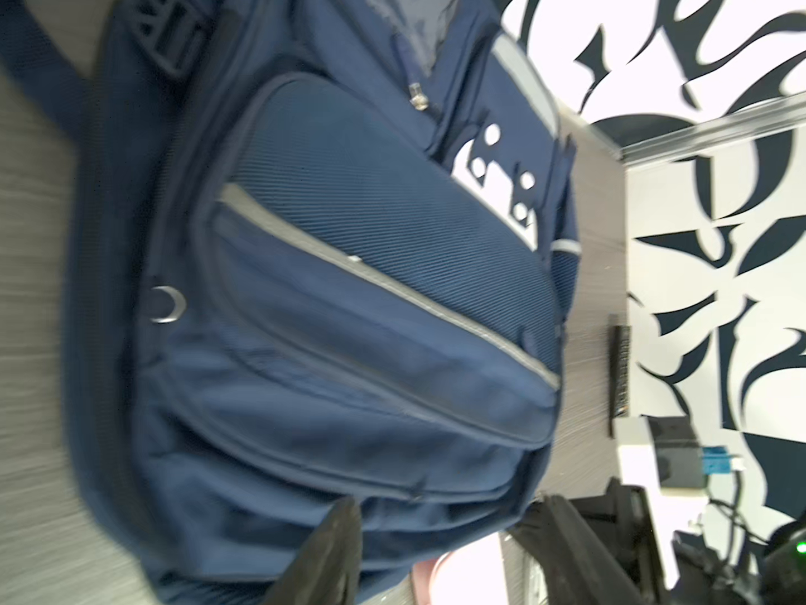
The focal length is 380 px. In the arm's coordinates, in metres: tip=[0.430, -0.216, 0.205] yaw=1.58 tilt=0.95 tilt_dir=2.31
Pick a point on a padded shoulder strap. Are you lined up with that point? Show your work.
Padded shoulder strap: at (5, 20)
Going straight down, the gripper lands at: (268, 451)
Error right in the picture ≈ -0.094 m
Error up in the picture ≈ 0.175 m
Picture right, in the arm's axes = (cos(yaw), sin(yaw)) = (cos(1.58), sin(1.58)) = (-0.009, 1.000)
Picture up, in the arm's axes = (-sin(yaw), cos(yaw)) = (-1.000, -0.009)
Move = error right × picture right + error up × picture up = -0.094 × (-0.009, 1.000) + 0.175 × (-1.000, -0.009) = (-0.174, -0.096) m
Target = tip + move = (0.430, -0.216) + (-0.174, -0.096) = (0.256, -0.312) m
Distance to move = √((-0.174)² + (-0.096)²) = 0.199 m
Lined up (within 0.02 m)? 0.199 ≥ 0.02, so no
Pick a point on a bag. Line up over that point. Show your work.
Bag: at (324, 248)
Going straight down, the gripper lands at: (268, 451)
Error right in the picture ≈ 0.015 m
Error up in the picture ≈ 0.086 m
Picture right, in the arm's axes = (cos(yaw), sin(yaw)) = (cos(1.58), sin(1.58)) = (-0.009, 1.000)
Picture up, in the arm's axes = (-sin(yaw), cos(yaw)) = (-1.000, -0.009)
Move = error right × picture right + error up × picture up = 0.015 × (-0.009, 1.000) + 0.086 × (-1.000, -0.009) = (-0.086, 0.014) m
Target = tip + move = (0.430, -0.216) + (-0.086, 0.014) = (0.344, -0.202) m
Distance to move = √((-0.086)² + 0.014²) = 0.087 m
Lined up before moving (within 0.02 m)? 0.087 ≥ 0.02, so no
